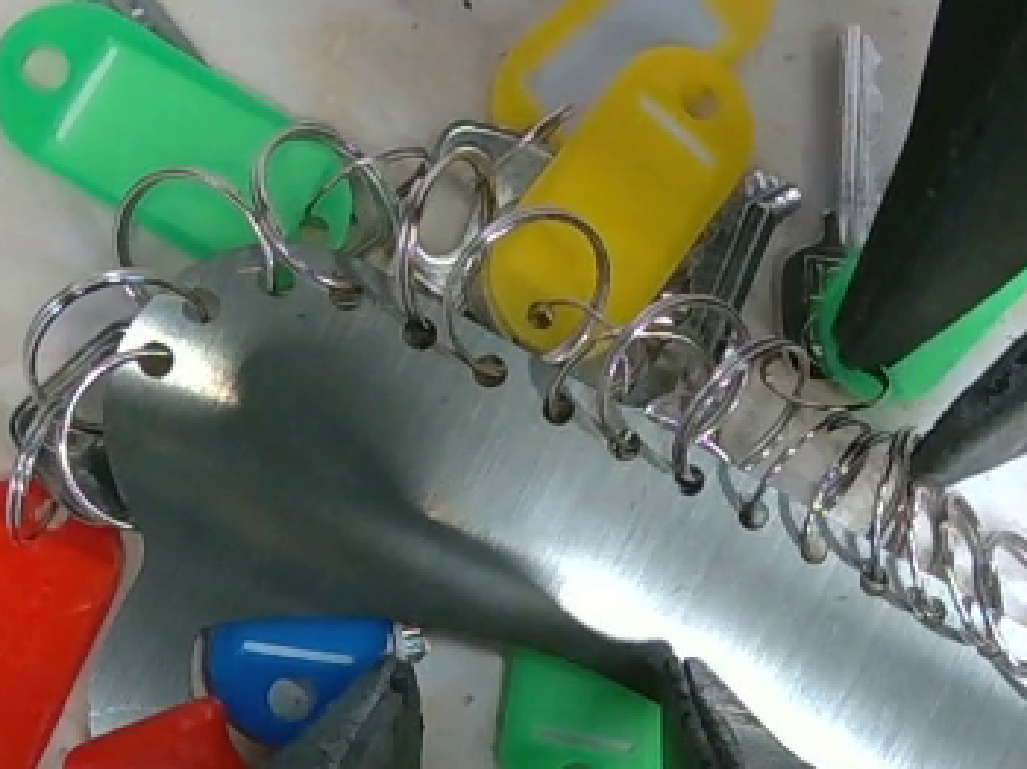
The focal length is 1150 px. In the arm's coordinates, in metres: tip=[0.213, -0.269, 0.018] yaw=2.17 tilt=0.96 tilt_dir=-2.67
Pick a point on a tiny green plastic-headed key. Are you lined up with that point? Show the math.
Tiny green plastic-headed key: pixel (582, 744)
Spot straight below the gripper: (538, 688)
Offset right in the image ≈ 0.006 m
Offset up in the image ≈ -0.008 m
Image right, in the arm's axes = (cos(yaw), sin(yaw)) = (cos(2.17), sin(2.17)) = (-0.564, 0.826)
Image up, in the arm's axes = (-sin(yaw), cos(yaw)) = (-0.826, -0.564)
Move = offset right * image right + offset up * image up = 0.006 * (-0.564, 0.826) + (-0.008) * (-0.826, -0.564) = (0.003, 0.009) m
Target = tip + move = (0.213, -0.269) + (0.003, 0.009) = (0.216, -0.260) m
Length of the move = sqrt(0.003^2 + 0.009^2) = 0.009 m
Lined up (within 0.02 m)? 0.009 < 0.02, so yes
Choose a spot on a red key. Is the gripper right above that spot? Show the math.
Red key: pixel (1, 620)
Spot straight below the gripper: (538, 688)
Offset right in the image ≈ -0.066 m
Offset up in the image ≈ 0.009 m
Image right, in the arm's axes = (cos(yaw), sin(yaw)) = (cos(2.17), sin(2.17)) = (-0.564, 0.826)
Image up, in the arm's axes = (-sin(yaw), cos(yaw)) = (-0.826, -0.564)
Move = offset right * image right + offset up * image up = -0.066 * (-0.564, 0.826) + 0.009 * (-0.826, -0.564) = (0.030, -0.060) m
Target = tip + move = (0.213, -0.269) + (0.030, -0.060) = (0.243, -0.329) m
Length of the move = sqrt(0.030^2 + (-0.060)^2) = 0.067 m
Lined up (within 0.02 m)? 0.067 >= 0.02, so no
